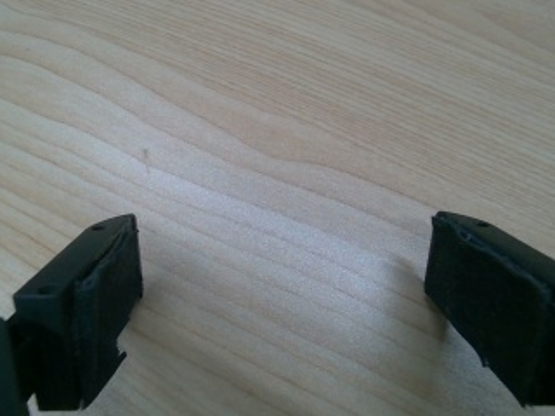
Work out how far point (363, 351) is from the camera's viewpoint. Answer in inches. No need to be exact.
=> 4 inches.
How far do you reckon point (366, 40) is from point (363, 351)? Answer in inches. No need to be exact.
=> 5 inches.
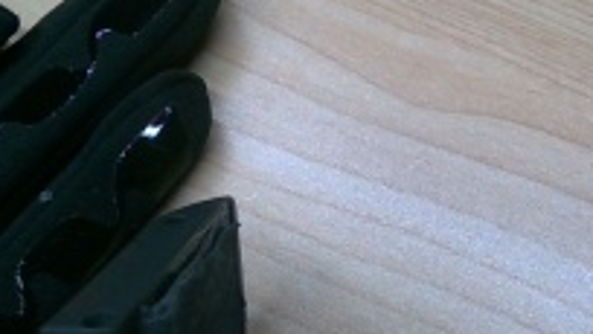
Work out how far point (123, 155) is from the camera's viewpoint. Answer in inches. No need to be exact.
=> 5 inches.
